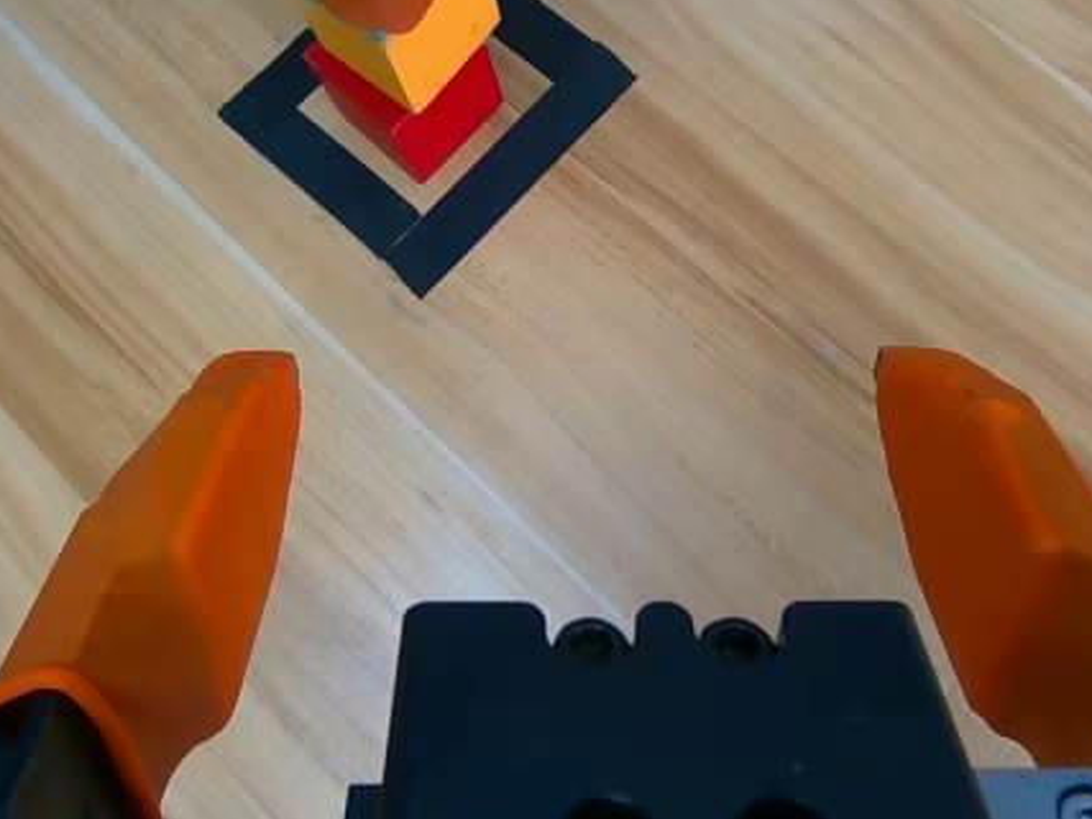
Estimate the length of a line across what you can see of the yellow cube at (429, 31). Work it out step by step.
Real span ≈ 4.6 cm
Opposite edges: (347, 63), (497, 5)
Apparent span = √((497 − 347)² + (63 − 5)²) = 161 px
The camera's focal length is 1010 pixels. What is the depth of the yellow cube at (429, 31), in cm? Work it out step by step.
Distance = focal length × real span / apparent span = 1010 × 4.6 / 161 = 28.9 cm
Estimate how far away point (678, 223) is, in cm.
31.8
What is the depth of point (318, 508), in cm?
30.8
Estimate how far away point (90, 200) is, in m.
0.34
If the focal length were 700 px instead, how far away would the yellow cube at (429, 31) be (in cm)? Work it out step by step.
Distance = focal length × real span / apparent span = 700 × 4.6 / 161 = 20.0 cm
